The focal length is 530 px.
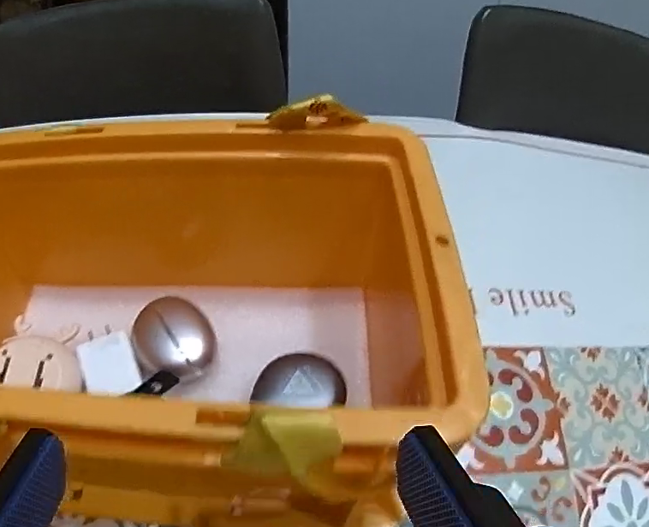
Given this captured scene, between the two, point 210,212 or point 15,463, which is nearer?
point 15,463

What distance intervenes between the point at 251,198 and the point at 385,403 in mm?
147

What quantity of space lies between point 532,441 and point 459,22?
2.627 feet

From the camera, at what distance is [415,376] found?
232 mm

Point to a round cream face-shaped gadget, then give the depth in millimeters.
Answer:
(32,368), 281 millimeters

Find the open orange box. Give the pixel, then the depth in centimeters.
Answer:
(154, 188), 31.1 centimeters

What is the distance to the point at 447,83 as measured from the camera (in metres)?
0.980

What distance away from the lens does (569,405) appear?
353 millimetres

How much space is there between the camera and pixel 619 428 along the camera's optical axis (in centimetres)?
34.1

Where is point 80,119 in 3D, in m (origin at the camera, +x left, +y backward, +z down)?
(0.293, -0.586, -0.184)

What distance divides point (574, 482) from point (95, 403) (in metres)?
0.307

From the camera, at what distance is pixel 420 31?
0.897 m

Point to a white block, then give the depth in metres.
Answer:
[108,364], 0.304 metres

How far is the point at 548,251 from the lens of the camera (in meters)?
0.459

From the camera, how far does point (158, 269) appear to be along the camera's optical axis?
0.364 meters

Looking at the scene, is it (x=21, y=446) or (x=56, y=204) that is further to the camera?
(x=56, y=204)

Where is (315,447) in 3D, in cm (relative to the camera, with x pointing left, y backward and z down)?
(0.2, -16.5, 6.0)

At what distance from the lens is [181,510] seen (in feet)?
0.873

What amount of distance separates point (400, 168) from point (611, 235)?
0.316 m

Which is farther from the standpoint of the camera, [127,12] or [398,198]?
[127,12]
